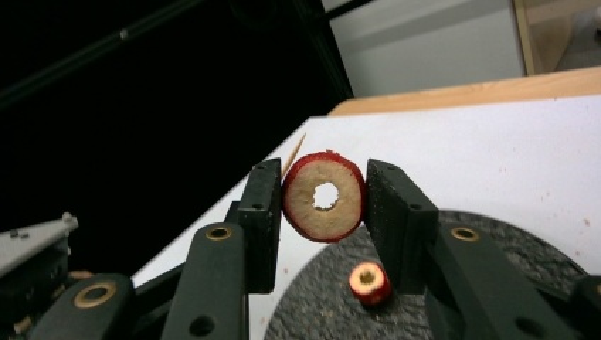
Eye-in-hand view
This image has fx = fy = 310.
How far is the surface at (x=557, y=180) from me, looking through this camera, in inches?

Around 9.5 inches.

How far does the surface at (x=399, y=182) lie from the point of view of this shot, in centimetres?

Around 8.9 centimetres.

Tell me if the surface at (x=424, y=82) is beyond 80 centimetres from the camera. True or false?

True.

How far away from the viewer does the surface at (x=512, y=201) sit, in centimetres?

Around 24.7 centimetres.

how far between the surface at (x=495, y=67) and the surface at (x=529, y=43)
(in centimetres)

Around 15.1 centimetres.

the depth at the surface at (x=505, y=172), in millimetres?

Around 275 millimetres.

